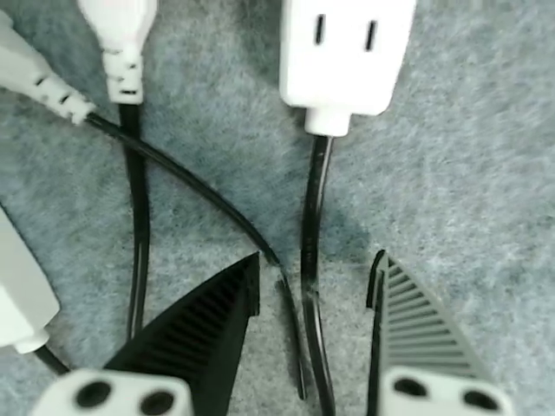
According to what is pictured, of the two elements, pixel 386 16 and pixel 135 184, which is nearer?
pixel 386 16

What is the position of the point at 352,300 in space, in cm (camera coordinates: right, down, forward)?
(2.8, 3.3, 13.6)

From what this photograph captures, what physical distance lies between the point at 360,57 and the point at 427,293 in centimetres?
6.2

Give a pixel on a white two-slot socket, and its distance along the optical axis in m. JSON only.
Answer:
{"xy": [347, 61], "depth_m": 0.096}

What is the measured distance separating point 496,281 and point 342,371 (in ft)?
0.205

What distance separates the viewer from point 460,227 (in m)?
0.124

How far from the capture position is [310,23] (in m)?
0.094

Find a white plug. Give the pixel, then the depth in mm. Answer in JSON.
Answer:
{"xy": [117, 26], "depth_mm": 106}

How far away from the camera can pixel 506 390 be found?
0.139 metres

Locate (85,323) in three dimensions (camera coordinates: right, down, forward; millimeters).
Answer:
(-70, 46, 151)

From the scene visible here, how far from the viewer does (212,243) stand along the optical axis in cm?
13.5

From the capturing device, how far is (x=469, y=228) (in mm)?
124

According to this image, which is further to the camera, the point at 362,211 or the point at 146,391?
the point at 362,211

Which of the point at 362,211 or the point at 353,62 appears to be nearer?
the point at 353,62

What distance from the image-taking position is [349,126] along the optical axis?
119 mm

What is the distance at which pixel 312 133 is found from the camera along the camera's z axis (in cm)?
11.3

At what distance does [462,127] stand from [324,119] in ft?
0.138

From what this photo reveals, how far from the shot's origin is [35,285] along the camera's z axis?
138mm
